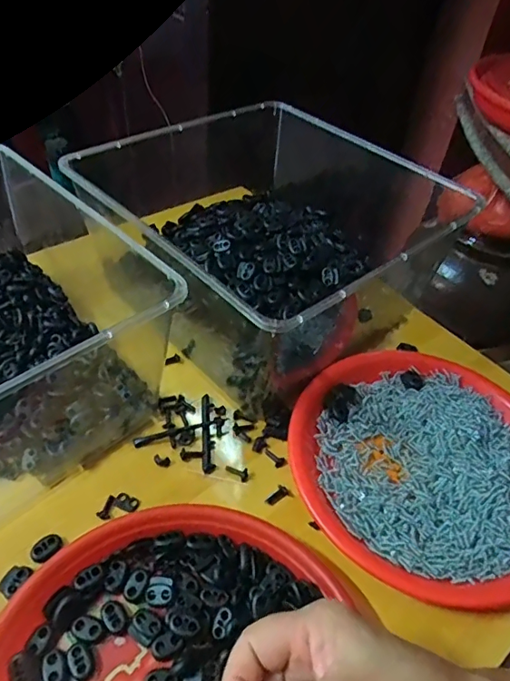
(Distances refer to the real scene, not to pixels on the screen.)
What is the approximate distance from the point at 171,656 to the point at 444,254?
0.91m

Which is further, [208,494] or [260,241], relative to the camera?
[260,241]

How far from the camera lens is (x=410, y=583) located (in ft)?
1.16

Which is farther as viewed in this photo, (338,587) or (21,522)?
(21,522)

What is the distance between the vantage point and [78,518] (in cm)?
38.1

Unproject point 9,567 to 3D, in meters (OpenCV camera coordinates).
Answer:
(-0.169, 0.156, 0.351)

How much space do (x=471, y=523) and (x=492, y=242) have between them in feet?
2.53

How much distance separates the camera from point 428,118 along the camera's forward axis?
3.785 feet

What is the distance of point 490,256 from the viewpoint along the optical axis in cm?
103.3

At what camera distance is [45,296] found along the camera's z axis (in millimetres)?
502

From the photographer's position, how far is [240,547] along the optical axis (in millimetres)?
361

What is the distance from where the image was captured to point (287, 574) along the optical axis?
352mm

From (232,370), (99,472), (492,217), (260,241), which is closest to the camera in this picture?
(99,472)

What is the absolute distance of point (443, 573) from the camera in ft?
1.19

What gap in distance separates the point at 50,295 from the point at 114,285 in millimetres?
70

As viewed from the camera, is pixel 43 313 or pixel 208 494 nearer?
pixel 208 494

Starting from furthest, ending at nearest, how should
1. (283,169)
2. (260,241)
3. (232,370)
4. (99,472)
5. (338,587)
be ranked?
1. (283,169)
2. (260,241)
3. (232,370)
4. (99,472)
5. (338,587)

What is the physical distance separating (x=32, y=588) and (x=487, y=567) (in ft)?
1.02

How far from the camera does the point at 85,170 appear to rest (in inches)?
41.74

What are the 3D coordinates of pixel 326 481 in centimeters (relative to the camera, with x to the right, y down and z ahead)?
(5.8, 11.4, 41.3)

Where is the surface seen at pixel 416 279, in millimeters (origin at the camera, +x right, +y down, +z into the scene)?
(346, -132, 1096)

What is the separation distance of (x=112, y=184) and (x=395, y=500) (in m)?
0.92

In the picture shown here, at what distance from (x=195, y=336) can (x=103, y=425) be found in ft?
0.42
